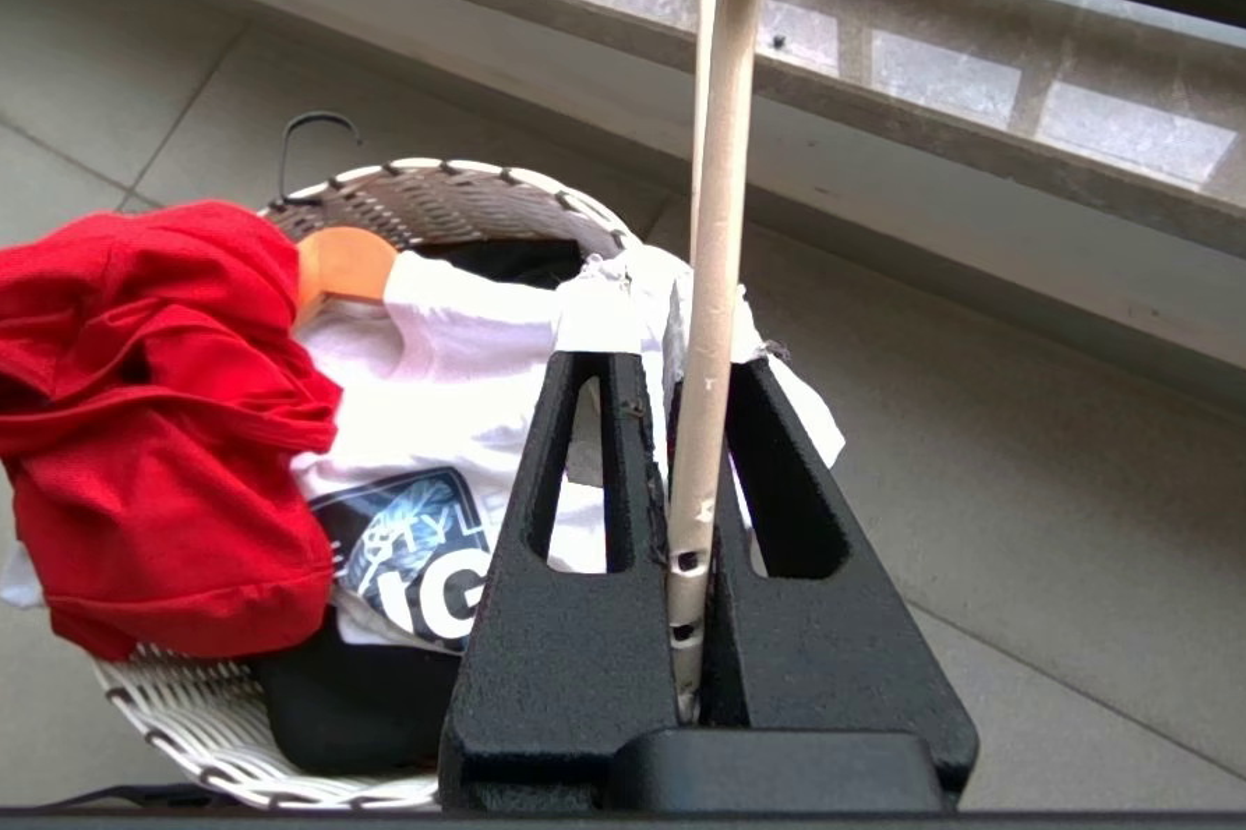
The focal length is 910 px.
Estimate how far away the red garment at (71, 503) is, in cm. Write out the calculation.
True span: about 21.4 cm
Edges: (4, 250), (113, 659)
Apparent span = sqrt((113 - 4)^2 + (659 - 250)^2) = 423 px
Depth = focal length * true span / apparent span = 910 * 21.4 / 423 = 46.0 cm
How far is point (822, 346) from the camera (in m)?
0.760
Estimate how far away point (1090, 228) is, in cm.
53.0
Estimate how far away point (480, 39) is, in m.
0.744
